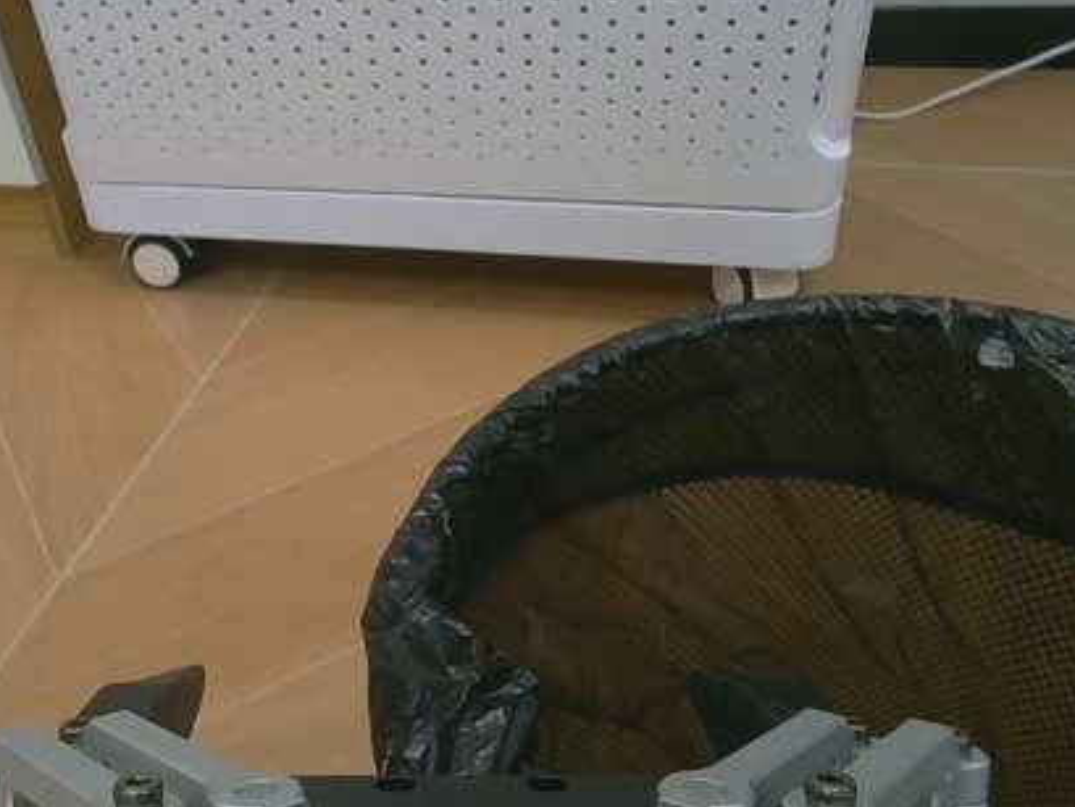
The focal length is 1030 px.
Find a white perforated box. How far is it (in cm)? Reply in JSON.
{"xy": [477, 24], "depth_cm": 63.5}
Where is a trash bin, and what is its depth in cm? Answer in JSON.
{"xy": [879, 511], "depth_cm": 30.3}
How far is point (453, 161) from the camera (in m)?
0.70
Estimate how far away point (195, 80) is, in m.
0.71
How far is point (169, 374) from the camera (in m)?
0.76
